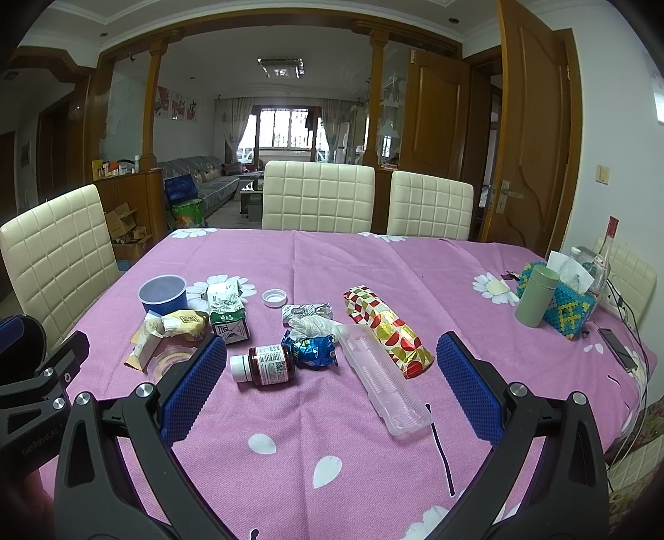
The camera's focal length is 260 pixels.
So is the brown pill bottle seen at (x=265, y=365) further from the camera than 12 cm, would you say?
Yes.

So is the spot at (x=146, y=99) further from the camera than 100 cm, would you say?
Yes.

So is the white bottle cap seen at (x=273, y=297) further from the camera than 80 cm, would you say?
No.

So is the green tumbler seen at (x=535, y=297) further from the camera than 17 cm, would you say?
Yes.

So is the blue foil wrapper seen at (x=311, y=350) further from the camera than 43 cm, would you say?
No.

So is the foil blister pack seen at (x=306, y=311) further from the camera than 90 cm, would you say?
No.

